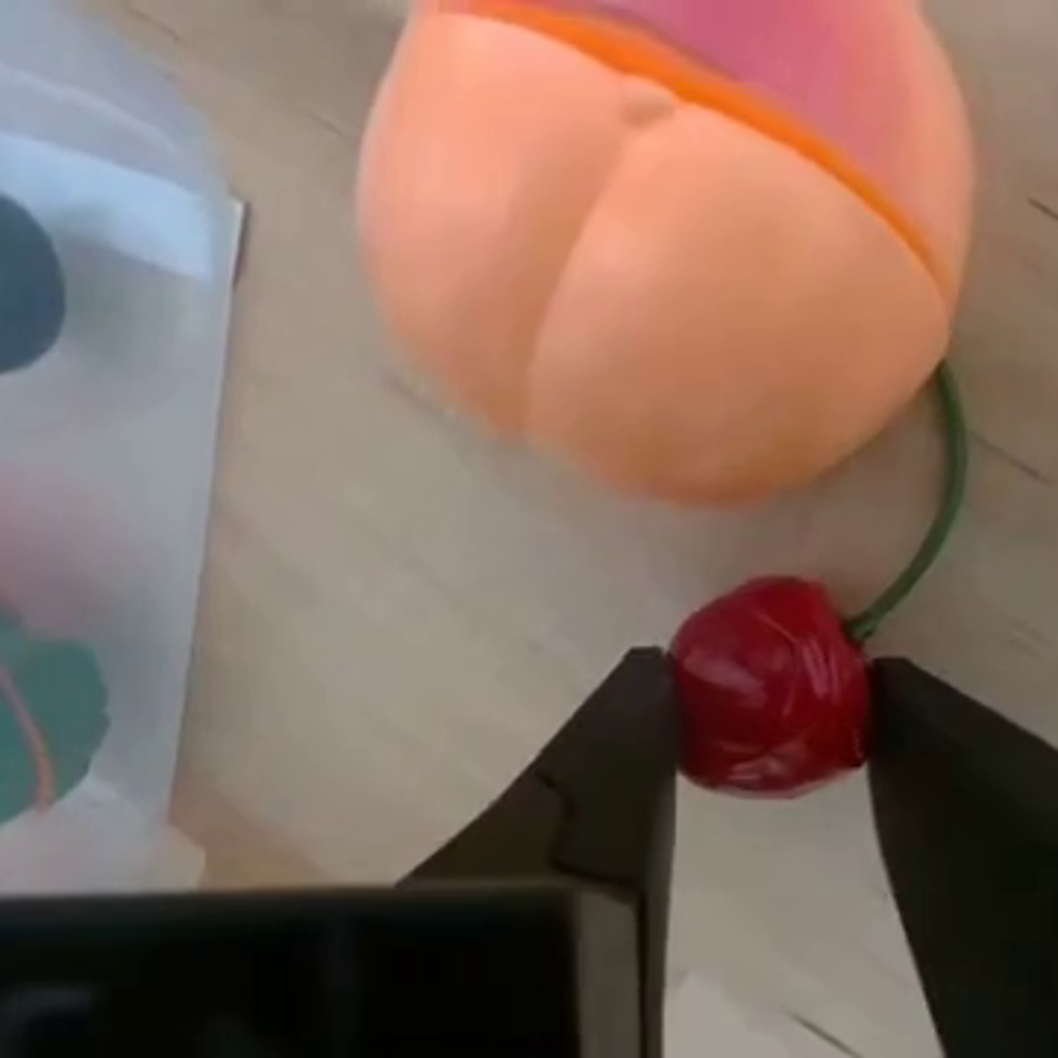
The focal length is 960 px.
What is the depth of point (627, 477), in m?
0.087
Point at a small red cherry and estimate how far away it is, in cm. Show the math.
Pixel: (768, 683)
Edges: (769, 577), (769, 794)
Apparent span = 794 − 577 = 217 px
Real span ≈ 2.4 cm
Distance from the camera = focal length × real span ÷ apparent span = 960 × 2.4 ÷ 217 = 10.6 cm
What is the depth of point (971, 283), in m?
0.103
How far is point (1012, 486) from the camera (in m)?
0.106
